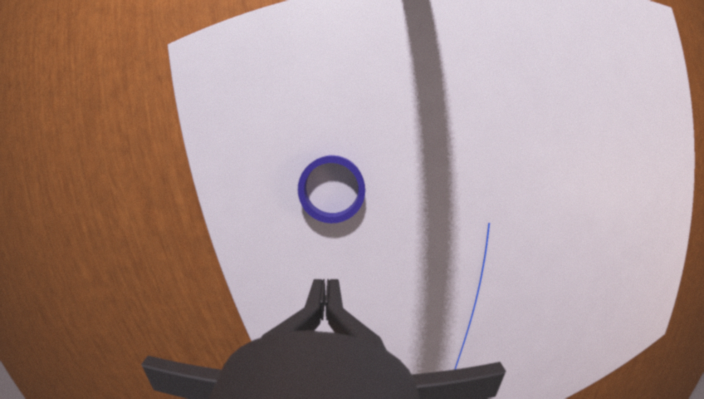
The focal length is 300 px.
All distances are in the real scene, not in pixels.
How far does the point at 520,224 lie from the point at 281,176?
15.52 inches

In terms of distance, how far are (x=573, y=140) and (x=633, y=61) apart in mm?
277

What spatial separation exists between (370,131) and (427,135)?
0.276 ft

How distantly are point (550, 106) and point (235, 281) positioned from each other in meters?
0.60

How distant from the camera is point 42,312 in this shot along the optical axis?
1.20 metres

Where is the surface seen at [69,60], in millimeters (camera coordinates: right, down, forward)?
(-1370, -674, 900)

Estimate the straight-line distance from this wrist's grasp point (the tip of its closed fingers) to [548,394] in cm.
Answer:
81.0

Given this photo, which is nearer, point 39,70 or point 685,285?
point 39,70

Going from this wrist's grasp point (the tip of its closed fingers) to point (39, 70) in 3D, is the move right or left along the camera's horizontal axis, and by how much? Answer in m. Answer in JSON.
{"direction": "left", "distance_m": 1.666}

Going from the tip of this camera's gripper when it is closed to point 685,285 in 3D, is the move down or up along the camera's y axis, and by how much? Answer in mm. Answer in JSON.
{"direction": "down", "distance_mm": 615}

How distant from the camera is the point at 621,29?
0.38 m

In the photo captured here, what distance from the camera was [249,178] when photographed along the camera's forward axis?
436 mm

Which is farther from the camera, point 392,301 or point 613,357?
point 613,357

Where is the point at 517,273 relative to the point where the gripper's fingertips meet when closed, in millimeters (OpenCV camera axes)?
(309, 89, 329)

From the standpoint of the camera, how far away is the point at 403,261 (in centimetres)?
46.6

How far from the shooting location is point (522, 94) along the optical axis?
0.41 metres

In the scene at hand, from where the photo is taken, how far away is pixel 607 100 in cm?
41.2

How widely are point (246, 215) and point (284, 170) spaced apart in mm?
94

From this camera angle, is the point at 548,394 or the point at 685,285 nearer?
the point at 548,394

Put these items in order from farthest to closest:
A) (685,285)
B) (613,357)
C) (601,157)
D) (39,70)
(685,285), (39,70), (613,357), (601,157)

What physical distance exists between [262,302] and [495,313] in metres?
0.42

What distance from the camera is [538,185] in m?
0.44

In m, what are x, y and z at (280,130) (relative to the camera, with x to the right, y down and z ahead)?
(-0.104, -0.100, 0.422)

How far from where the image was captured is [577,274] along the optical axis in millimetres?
483

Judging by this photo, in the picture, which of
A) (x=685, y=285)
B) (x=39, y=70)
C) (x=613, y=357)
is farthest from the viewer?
(x=685, y=285)

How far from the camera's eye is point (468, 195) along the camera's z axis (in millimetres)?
446

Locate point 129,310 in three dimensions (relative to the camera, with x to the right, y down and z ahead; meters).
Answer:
(-1.108, 0.553, 1.161)
